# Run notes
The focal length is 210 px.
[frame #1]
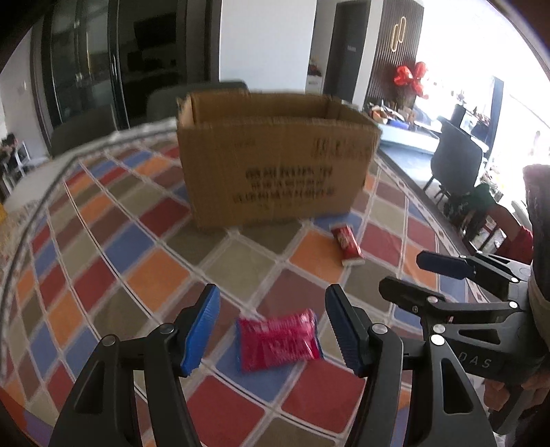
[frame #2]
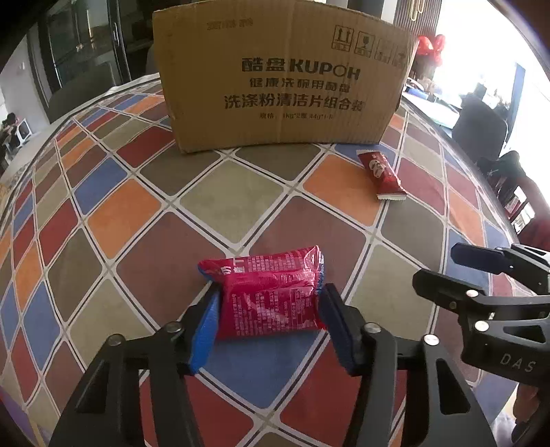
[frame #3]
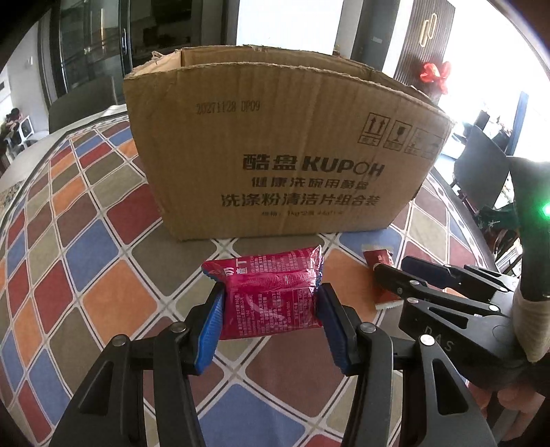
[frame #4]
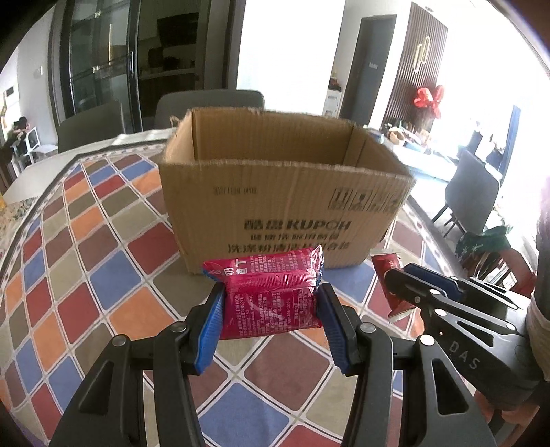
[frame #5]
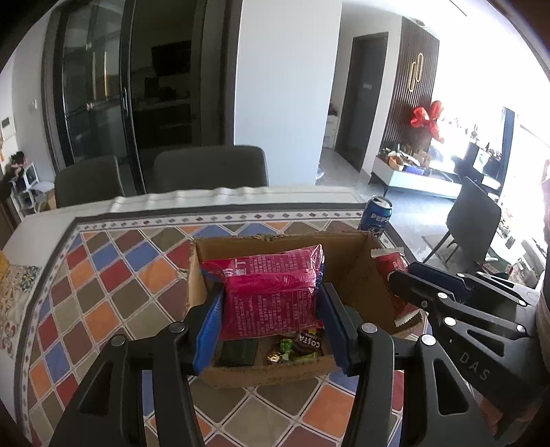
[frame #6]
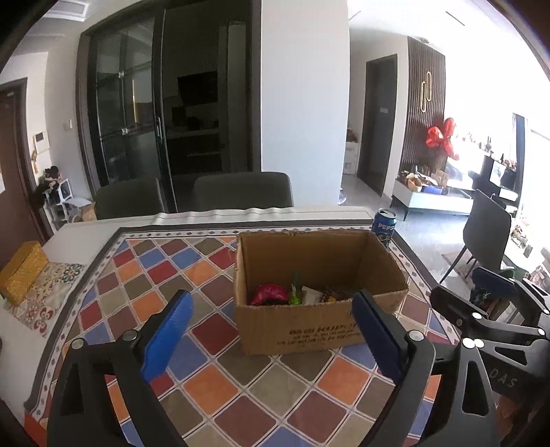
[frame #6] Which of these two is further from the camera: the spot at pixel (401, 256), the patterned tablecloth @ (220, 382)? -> The spot at pixel (401, 256).
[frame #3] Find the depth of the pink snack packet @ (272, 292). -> About 0.109 m.
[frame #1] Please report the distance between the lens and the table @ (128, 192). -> About 0.328 m.
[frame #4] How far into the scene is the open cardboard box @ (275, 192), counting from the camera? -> About 0.162 m.
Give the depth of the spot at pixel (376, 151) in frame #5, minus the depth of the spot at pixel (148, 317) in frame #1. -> 2.076 m.
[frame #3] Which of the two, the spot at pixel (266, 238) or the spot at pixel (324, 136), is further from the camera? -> The spot at pixel (266, 238).
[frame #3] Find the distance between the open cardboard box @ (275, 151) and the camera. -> About 0.121 m.
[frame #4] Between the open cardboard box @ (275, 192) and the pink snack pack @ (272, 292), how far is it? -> About 0.082 m.
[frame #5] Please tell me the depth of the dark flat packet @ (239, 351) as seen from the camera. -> About 0.261 m.
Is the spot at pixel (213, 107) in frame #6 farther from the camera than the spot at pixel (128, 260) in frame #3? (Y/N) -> Y.
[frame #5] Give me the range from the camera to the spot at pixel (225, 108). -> About 1.081 m.
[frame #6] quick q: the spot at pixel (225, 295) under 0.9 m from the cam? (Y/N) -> Y.
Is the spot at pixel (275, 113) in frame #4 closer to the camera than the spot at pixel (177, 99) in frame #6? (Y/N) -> Y.
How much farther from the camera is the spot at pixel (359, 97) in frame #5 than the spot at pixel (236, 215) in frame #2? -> 2.430 m.
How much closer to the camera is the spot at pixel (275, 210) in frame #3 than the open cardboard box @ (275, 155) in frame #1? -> 0.042 m.
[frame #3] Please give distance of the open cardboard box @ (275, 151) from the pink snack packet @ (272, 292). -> About 0.081 m.
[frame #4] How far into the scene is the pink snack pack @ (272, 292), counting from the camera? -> About 0.110 m.
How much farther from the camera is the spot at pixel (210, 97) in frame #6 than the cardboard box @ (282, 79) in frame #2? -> 2.436 m.
